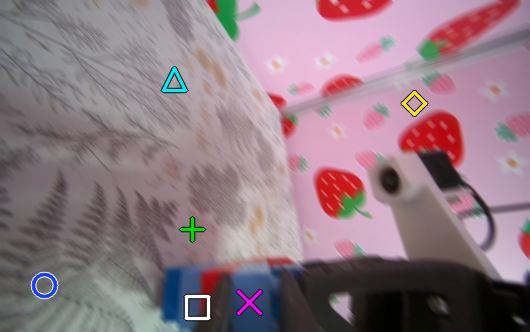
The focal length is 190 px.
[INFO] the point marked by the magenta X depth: 7.8 centimeters
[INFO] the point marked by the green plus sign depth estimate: 18.5 centimeters
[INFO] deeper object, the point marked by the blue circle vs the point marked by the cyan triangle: the point marked by the cyan triangle
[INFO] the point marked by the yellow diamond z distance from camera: 64.8 centimeters
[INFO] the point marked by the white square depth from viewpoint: 11.6 centimeters
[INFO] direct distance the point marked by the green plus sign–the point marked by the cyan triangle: 14.9 centimeters
